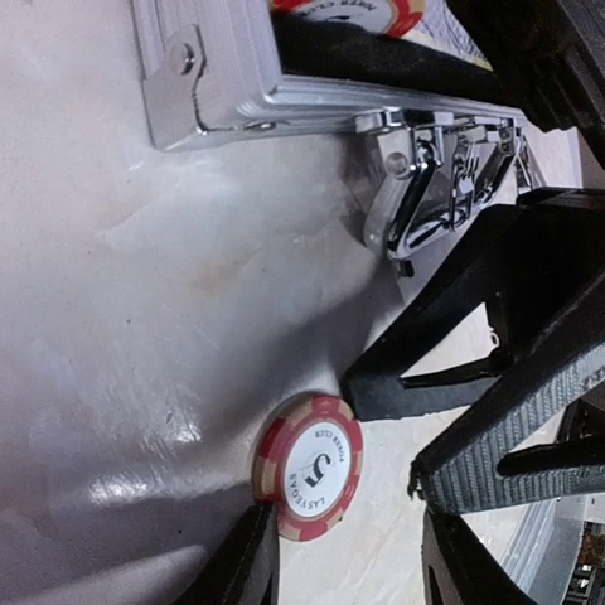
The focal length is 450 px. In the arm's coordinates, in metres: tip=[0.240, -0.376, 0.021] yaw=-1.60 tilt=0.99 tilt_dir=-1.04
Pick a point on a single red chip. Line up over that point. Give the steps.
Single red chip: at (308, 464)
Where the gripper would land: (301, 507)
Gap right in the picture ≈ 0.004 m
Gap up in the picture ≈ 0.011 m
Picture right, in the arm's axes = (cos(yaw), sin(yaw)) = (cos(-1.60), sin(-1.60)) = (-0.029, -1.000)
Picture up, in the arm's axes = (-sin(yaw), cos(yaw)) = (1.000, -0.029)
Move = gap right · picture right + gap up · picture up = 0.004 · (-0.029, -1.000) + 0.011 · (1.000, -0.029) = (0.011, -0.004) m
Target = tip + move = (0.240, -0.376) + (0.011, -0.004) = (0.251, -0.380) m
Distance to move = √(0.011² + (-0.004)²) = 0.012 m
Lined up to begin with (within 0.02 m)? 0.012 < 0.02, so yes
